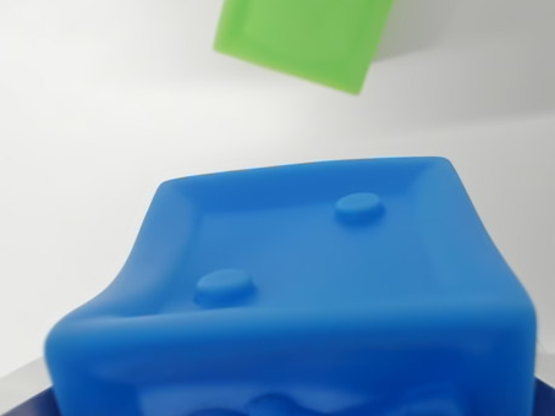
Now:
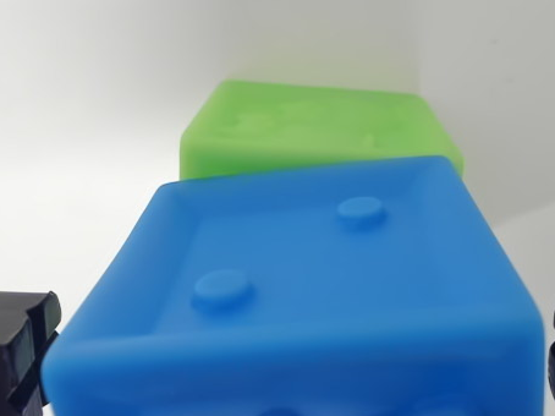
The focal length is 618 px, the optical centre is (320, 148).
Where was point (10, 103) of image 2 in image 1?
out of view
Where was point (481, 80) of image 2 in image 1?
out of view
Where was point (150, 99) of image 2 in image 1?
out of view
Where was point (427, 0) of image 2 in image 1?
out of view
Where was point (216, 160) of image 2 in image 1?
out of view
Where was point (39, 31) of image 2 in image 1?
out of view
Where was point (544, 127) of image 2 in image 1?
out of view
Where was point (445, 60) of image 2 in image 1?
out of view
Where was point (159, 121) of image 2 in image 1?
out of view
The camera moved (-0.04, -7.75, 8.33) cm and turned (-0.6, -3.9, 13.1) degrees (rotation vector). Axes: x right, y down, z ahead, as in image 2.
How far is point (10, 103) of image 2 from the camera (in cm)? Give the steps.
In image 1: out of view, so can't triangulate
Depth: about 16.4 cm
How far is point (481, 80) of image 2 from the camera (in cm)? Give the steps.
In image 1: out of view, so can't triangulate
Depth: about 16.1 cm
